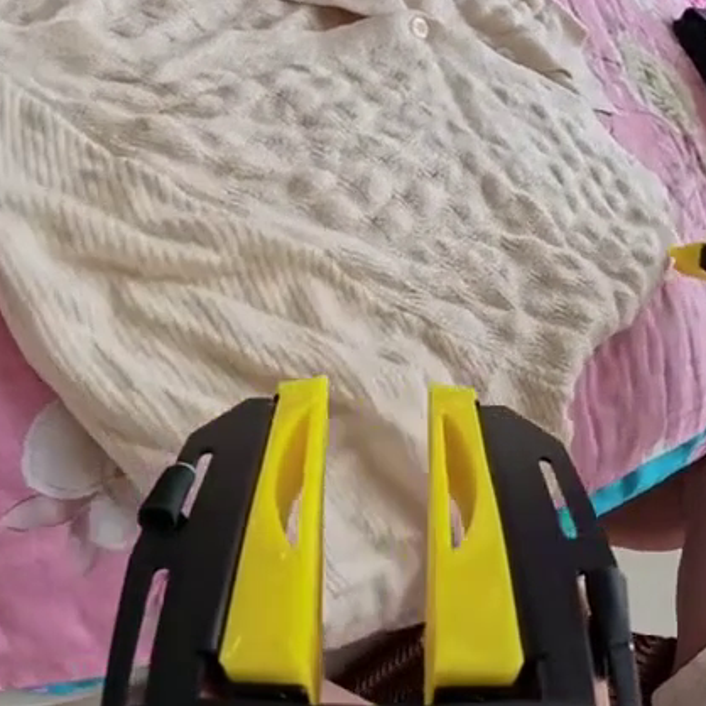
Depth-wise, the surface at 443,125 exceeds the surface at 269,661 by 238 mm.
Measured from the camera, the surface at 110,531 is 192 mm away.
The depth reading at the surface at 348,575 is 218 mm.
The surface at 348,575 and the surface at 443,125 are 281 mm apart.
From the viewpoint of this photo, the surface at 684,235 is 417 mm away.
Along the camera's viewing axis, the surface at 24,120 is 197 mm out.
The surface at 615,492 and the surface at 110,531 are 394 mm apart.
